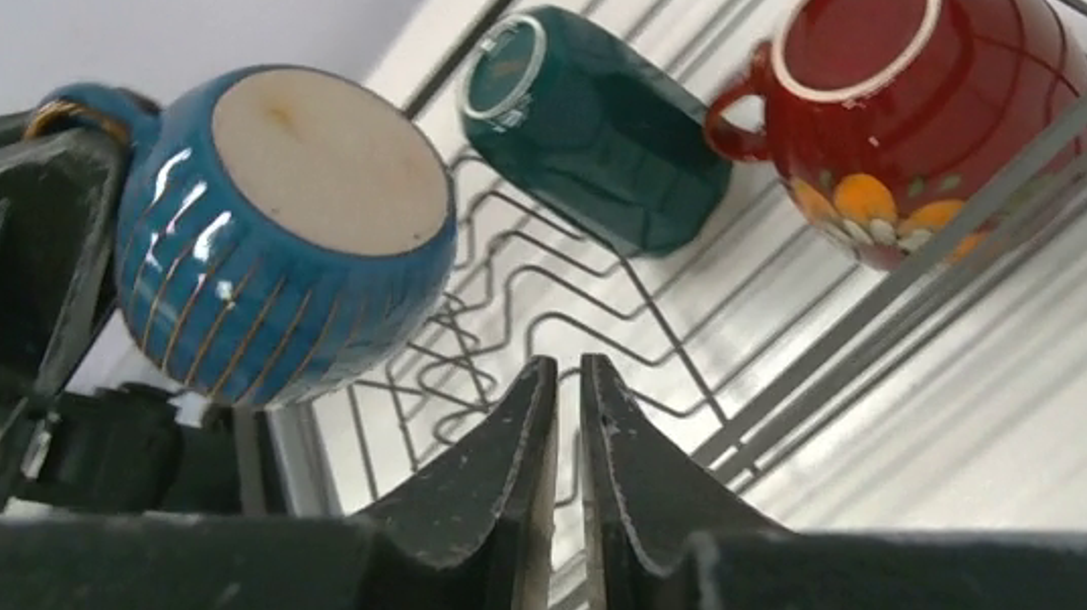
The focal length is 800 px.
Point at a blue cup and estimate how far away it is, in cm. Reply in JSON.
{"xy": [288, 217], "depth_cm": 17.8}
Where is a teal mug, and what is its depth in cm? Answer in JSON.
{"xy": [576, 120], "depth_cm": 30.6}
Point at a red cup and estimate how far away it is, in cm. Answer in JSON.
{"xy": [923, 63], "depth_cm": 23.2}
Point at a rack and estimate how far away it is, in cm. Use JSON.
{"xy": [753, 339], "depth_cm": 35.6}
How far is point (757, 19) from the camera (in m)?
0.42
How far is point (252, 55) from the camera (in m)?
0.71
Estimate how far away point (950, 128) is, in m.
0.24
